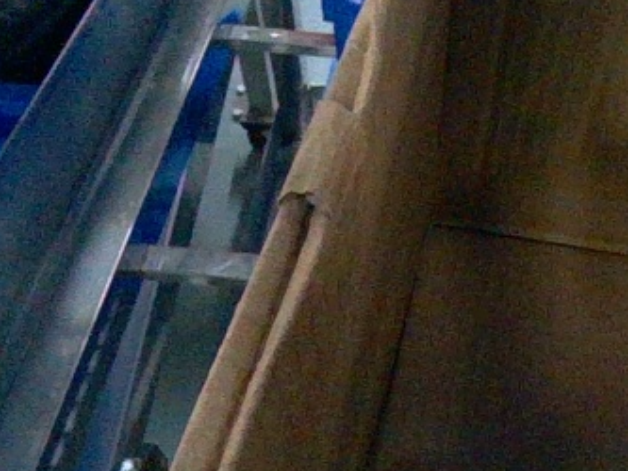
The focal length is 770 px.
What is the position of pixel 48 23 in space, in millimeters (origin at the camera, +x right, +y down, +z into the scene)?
(-193, -155, 612)

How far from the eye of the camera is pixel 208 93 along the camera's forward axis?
20.87 inches

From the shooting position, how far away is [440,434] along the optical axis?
28.9 centimetres

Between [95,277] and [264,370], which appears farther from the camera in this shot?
[95,277]

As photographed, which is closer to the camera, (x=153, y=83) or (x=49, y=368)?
(x=49, y=368)

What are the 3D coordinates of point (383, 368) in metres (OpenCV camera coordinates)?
(0.026, 0.049, 0.278)

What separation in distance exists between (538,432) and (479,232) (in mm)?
107

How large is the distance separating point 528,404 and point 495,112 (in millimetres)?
123

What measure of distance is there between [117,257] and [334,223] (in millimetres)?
294

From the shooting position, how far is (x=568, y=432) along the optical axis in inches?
11.38

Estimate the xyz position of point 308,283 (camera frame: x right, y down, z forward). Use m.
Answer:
(-0.001, 0.008, 0.129)

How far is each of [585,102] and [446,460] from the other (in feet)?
0.511

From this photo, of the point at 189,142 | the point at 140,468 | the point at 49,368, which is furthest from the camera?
the point at 189,142

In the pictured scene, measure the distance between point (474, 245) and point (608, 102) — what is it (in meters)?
0.090

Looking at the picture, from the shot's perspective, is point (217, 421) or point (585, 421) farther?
point (585, 421)

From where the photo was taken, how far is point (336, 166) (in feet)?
0.479

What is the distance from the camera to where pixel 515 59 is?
0.299 metres

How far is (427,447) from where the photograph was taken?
11.24 inches

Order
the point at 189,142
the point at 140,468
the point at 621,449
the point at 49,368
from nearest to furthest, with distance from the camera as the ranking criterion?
the point at 140,468 → the point at 621,449 → the point at 49,368 → the point at 189,142

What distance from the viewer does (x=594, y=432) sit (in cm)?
28.9

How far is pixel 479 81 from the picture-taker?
1.020 ft

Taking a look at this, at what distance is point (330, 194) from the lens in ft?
0.459

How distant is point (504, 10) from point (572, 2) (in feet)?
0.083
